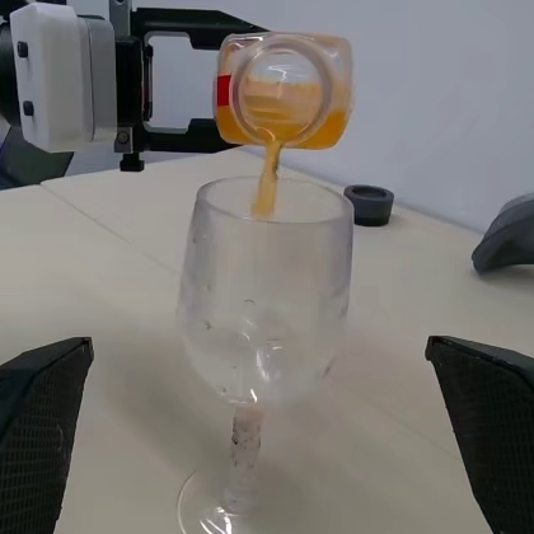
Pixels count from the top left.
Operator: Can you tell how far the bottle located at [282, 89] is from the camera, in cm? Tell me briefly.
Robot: The z-distance from the camera to the bottle located at [282, 89] is 17.3 cm.
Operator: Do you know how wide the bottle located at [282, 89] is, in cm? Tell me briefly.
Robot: Measured across, the bottle located at [282, 89] comes to 4.9 cm.
